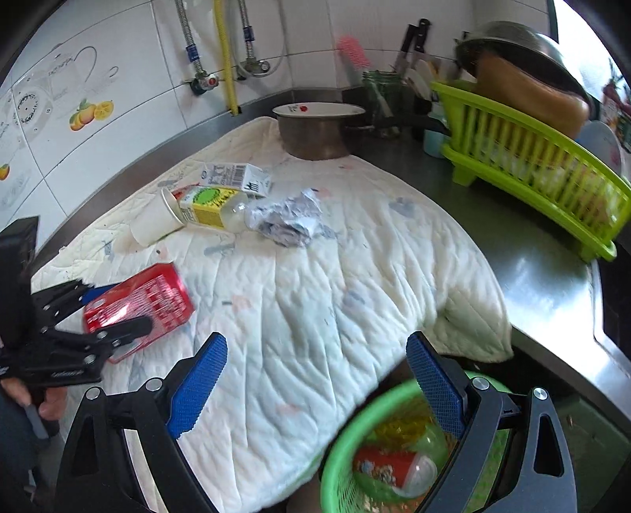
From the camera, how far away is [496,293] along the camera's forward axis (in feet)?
0.72

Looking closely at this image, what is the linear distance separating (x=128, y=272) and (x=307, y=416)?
1.141 feet

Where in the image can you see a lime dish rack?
(532,166)

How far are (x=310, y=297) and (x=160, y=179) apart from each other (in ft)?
1.36

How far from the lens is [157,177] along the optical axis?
1.321ft

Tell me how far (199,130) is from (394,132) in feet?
1.48

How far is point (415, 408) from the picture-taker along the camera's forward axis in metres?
0.32

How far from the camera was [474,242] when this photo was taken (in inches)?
10.96

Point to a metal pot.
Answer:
(316, 130)

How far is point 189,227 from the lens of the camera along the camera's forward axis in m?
0.36

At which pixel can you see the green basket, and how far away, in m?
(339, 454), 0.199 m

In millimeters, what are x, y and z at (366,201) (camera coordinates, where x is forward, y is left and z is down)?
(335, -75, -96)

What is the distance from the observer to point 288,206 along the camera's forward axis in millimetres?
275

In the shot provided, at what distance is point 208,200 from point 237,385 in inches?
9.90

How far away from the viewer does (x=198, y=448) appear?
0.16 m

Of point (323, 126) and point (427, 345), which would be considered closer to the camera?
point (427, 345)

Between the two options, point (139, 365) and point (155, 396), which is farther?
point (139, 365)

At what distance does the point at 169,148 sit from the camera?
392mm

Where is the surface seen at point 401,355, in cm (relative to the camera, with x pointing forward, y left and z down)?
(22.1, -8.7, 8.7)
